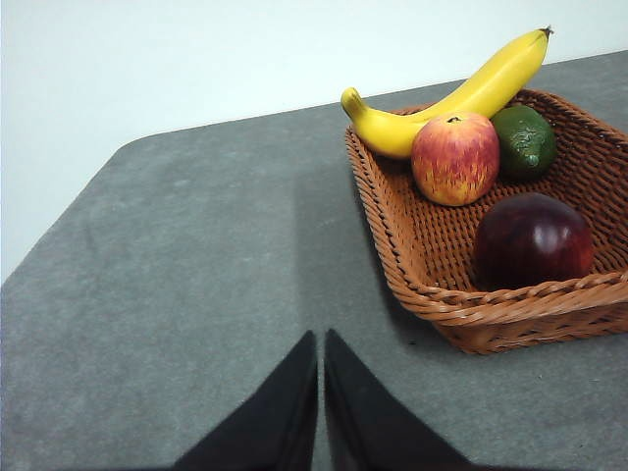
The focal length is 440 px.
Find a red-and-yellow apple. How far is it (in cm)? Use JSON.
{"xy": [456, 158], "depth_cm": 33.9}
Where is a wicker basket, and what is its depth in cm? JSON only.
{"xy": [461, 312], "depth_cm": 20.6}
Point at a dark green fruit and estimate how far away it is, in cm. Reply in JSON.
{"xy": [525, 140], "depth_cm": 36.0}
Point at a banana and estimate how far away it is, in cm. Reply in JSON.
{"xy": [461, 93], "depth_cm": 40.6}
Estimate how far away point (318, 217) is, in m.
0.42
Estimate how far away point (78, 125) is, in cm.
69.6
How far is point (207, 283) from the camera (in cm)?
35.9
